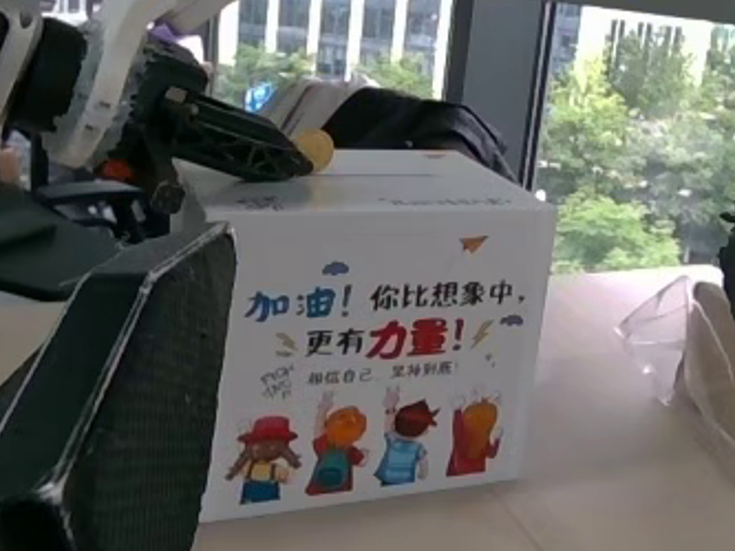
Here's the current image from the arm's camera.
- How far off is the white box at pixel (365, 333) from whoever took this picture? No need to be exact. Don't use digits.
- fifteen inches
- Has the surface at (254, 382) got more than 10 inches of space between it and the camera? (Y/N)
- Y
- Checking: how far is the surface at (367, 499) from my camera right now? No need to be exact. Don't use digits.
- sixteen inches
- Calculate the distance from the surface at (493, 340) to the surface at (102, 320). No need to be exact. Don't use digits.
- fourteen inches
- Report the depth value at the surface at (396, 364). No need to be exact. Don't use digits.
- sixteen inches
- Which of the two, the surface at (493, 340) or the surface at (47, 29), is further from the camera?
- the surface at (493, 340)
- camera to the surface at (166, 128) distance pls
No need to be exact. Don't use digits.
- fourteen inches
- Guess how far the surface at (102, 320) is from the lens. No need to be exact. Don't use digits.
- three inches
